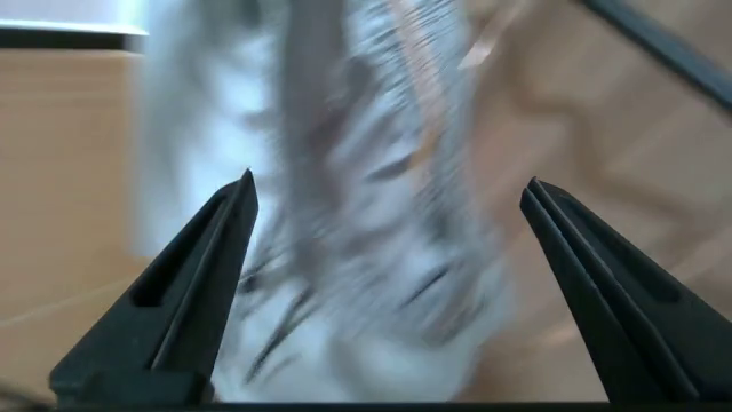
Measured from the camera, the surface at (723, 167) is 46cm away.
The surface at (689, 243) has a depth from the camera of 52cm.
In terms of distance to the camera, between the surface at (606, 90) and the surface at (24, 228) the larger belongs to the surface at (24, 228).
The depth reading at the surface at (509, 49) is 57cm.
